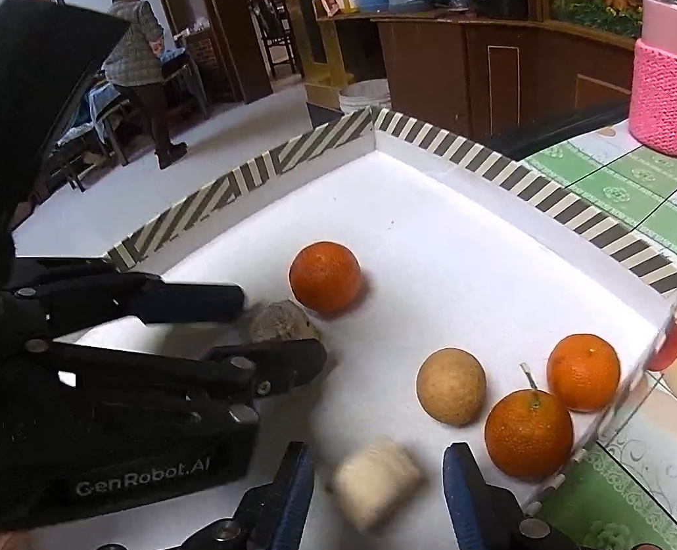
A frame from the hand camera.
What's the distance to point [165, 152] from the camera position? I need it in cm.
about 257.4 cm
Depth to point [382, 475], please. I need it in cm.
about 10.7 cm
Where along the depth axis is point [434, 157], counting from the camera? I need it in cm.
about 23.8 cm
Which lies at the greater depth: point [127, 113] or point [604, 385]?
point [127, 113]
